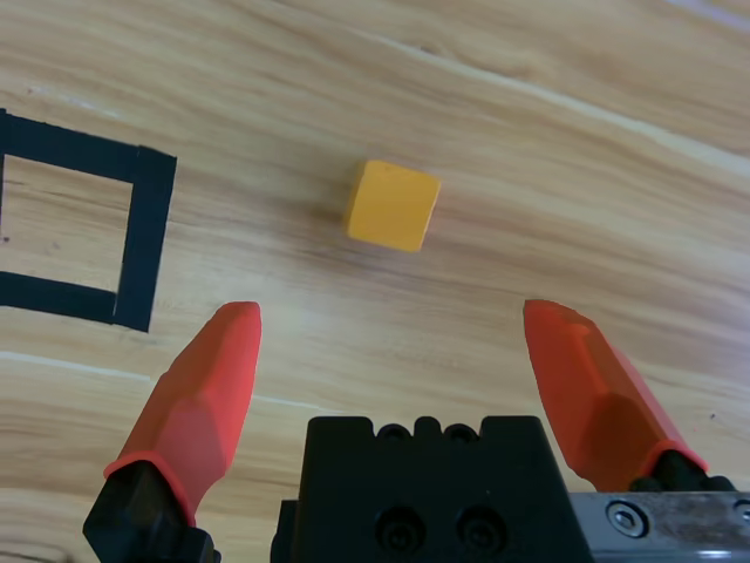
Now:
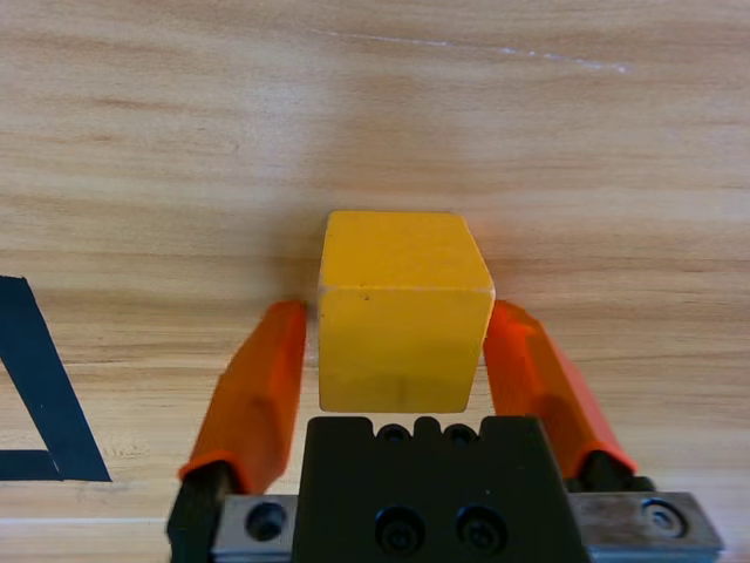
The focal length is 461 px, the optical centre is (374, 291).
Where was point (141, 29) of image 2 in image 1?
[299, 50]
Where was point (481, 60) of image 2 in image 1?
[442, 102]
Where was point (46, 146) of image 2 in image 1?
[229, 88]
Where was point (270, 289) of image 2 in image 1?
[314, 196]
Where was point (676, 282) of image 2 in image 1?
[527, 242]
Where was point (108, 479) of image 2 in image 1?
[146, 330]
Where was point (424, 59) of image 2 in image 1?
[418, 95]
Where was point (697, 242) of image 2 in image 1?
[536, 219]
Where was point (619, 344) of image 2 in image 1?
[497, 279]
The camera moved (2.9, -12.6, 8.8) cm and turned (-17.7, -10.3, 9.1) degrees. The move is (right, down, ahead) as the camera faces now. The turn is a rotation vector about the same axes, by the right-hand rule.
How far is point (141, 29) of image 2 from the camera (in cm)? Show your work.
In image 1: (299, 50)
Lens distortion: small
Corrected for the turn = (299, 50) rotated by (17.7, 10.3, -9.1) degrees = (316, -151)
Disparity in y = -151 − 29 = -180 px
Pixels from centre = -151 − 291 = -442 px
Depth = (focal length × move down − pixels from centre × move ahead) ÷ disparity = (461 × (-12.6) − (-442) × 8.8) ÷ (-180) = (-5808.6 − (-3889.6)) ÷ (-180) = -1919 ÷ (-180) = 10.7 cm
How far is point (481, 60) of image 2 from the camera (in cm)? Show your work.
In image 1: (442, 102)
Lens distortion: small
Corrected for the turn = (442, 102) rotated by (17.7, 10.3, -9.1) degrees = (502, -129)
Disparity in y = -129 − 60 = -189 px
Pixels from centre = -129 − 291 = -420 px
Depth = (focal length × move down − pixels from centre × move ahead) ÷ disparity = (461 × (-12.6) − (-420) × 8.8) ÷ (-189) = (-5808.6 − (-3696)) ÷ (-189) = -2112.6 ÷ (-189) = 11.2 cm
